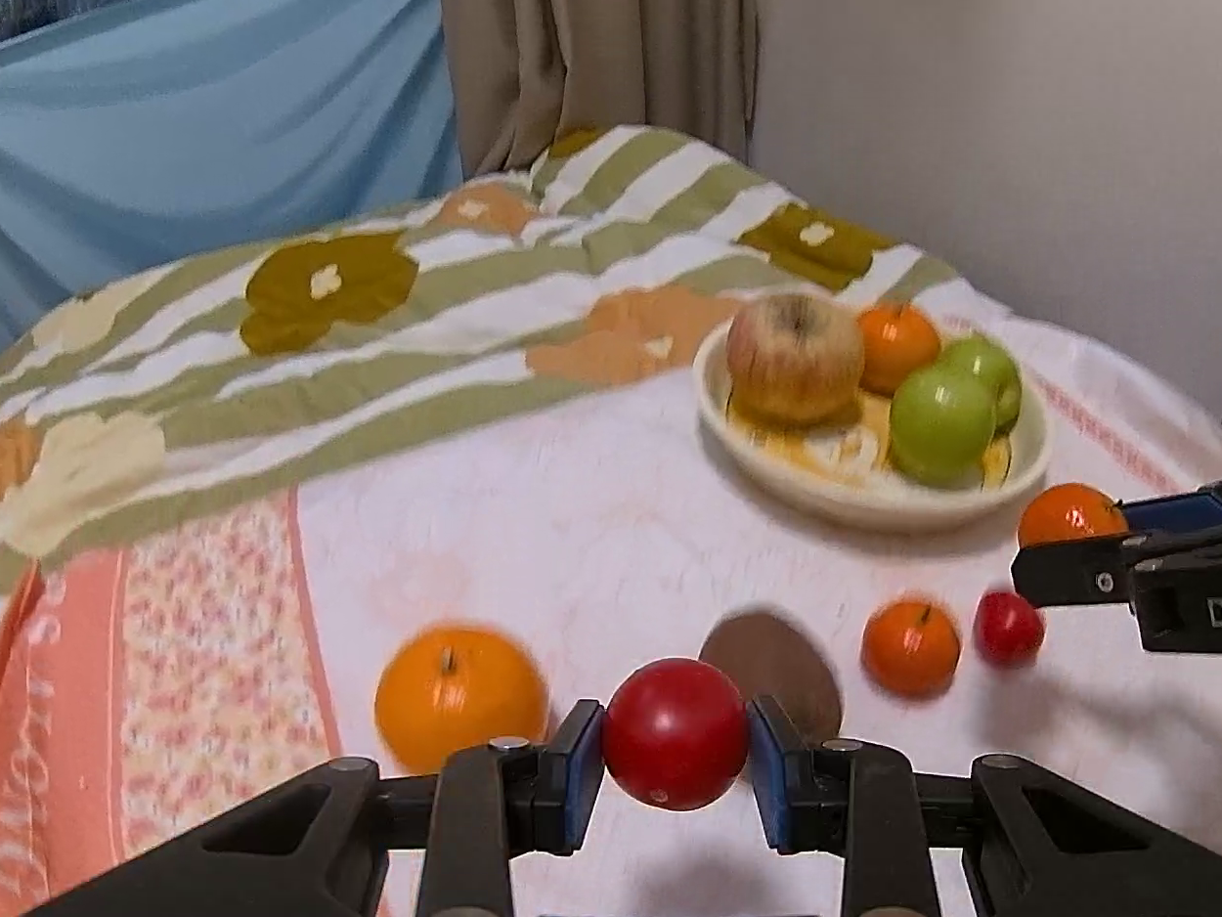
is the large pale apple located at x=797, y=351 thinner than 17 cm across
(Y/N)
Y.

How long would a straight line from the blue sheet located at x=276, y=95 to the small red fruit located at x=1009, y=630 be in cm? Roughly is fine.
151 cm.

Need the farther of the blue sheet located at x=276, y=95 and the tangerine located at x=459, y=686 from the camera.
The blue sheet.

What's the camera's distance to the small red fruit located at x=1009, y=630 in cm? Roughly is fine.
28 cm.

